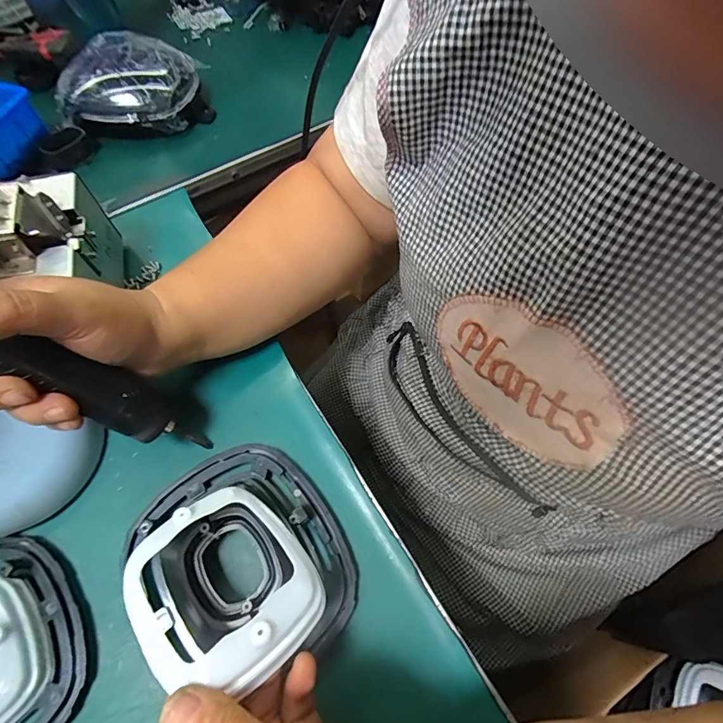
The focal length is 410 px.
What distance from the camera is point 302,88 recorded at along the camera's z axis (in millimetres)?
511

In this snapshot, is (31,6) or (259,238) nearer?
(259,238)

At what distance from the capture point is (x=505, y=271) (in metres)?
0.221

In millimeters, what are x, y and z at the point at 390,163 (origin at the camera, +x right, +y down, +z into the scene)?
(20, -137, 285)

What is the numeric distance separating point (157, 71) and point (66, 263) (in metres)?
0.304

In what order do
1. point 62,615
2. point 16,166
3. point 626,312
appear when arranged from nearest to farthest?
point 626,312
point 62,615
point 16,166

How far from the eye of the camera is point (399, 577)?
0.276 m

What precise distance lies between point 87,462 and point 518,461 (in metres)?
0.304

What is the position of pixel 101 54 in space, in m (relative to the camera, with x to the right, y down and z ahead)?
(-0.279, -0.330, 0.443)

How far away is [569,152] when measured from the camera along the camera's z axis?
0.190 meters

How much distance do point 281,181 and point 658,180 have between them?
11.00 inches

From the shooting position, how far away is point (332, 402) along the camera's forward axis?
1.766 feet

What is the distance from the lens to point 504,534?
1.338 feet

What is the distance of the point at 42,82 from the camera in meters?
0.503

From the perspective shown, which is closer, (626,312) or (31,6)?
(626,312)

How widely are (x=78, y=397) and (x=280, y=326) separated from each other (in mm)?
145

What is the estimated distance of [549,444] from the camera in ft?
0.810

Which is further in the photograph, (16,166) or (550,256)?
(16,166)

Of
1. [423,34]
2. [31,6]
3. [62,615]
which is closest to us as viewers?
[423,34]

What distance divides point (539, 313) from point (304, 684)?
22.1 cm

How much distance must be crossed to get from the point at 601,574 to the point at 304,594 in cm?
32.9

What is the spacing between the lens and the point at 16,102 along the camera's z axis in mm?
398

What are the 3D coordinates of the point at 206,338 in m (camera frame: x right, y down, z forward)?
(-0.111, -0.016, 0.295)
